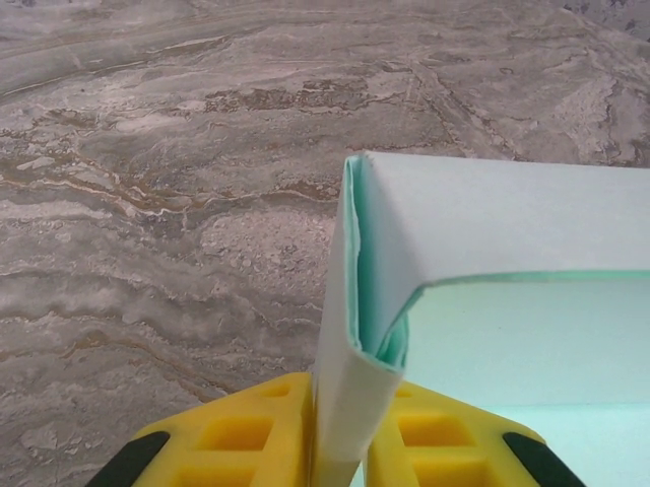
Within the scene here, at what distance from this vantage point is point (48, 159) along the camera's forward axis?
206 millimetres

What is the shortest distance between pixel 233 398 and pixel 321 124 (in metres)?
0.212

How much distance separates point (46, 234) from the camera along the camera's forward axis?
17.5 centimetres

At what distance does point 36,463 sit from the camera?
0.120 metres

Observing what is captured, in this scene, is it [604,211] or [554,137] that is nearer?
[604,211]

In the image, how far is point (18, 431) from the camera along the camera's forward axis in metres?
0.124

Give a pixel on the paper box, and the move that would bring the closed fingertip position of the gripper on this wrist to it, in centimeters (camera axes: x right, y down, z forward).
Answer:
(508, 217), offset (2.6, -3.9, -3.1)

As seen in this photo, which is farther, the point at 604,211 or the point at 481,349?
the point at 481,349

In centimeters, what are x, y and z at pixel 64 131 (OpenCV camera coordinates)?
(-15.0, -6.4, 22.3)

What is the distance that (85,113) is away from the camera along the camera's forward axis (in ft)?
0.776

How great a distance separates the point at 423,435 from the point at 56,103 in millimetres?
276

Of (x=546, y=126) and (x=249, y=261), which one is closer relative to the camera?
(x=249, y=261)

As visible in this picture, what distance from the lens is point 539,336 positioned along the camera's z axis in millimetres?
116

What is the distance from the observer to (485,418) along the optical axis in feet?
0.221

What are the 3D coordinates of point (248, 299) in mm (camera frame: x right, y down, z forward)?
(-34, 23, 166)

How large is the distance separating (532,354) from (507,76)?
0.297 m

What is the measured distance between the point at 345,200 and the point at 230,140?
178 millimetres

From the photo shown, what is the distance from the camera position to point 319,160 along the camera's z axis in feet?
0.762
